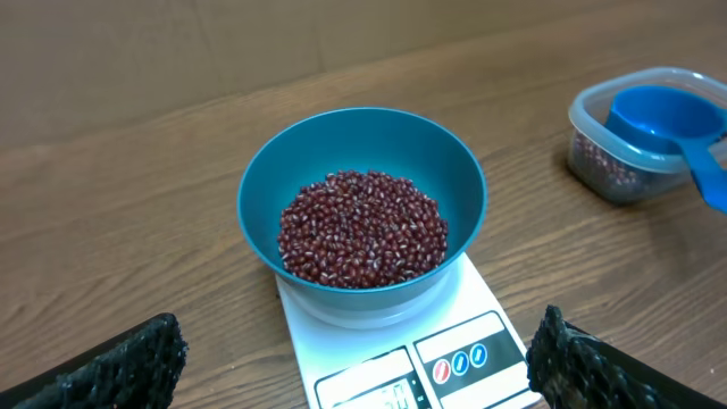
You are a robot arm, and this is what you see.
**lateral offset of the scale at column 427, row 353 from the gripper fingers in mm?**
right: 45mm

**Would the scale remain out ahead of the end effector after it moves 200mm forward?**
no

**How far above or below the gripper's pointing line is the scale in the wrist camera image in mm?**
down: 134mm

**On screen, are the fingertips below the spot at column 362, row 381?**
no

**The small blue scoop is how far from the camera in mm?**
roughly 367mm

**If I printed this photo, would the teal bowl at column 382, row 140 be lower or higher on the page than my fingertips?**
higher

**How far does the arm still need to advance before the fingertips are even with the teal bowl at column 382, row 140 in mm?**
roughly 238mm

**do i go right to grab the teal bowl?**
yes

